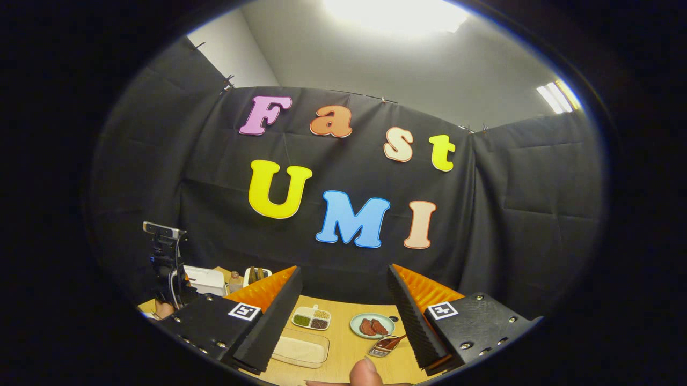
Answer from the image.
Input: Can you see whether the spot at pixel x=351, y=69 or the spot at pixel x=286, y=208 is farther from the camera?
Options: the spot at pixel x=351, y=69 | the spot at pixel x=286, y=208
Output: the spot at pixel x=351, y=69
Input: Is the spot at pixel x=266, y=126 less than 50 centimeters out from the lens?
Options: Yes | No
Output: No
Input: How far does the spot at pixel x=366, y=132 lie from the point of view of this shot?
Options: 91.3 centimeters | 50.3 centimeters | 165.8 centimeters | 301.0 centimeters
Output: 91.3 centimeters
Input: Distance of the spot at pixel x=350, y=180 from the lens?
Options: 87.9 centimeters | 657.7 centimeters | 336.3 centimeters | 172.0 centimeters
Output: 87.9 centimeters
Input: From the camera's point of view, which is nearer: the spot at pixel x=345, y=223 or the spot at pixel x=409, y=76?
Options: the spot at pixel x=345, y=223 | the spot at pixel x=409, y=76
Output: the spot at pixel x=345, y=223
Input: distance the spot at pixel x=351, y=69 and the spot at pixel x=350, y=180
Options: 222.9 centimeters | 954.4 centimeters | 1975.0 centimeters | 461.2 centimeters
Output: 222.9 centimeters
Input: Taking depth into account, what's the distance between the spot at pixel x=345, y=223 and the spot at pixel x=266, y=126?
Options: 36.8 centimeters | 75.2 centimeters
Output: 75.2 centimeters
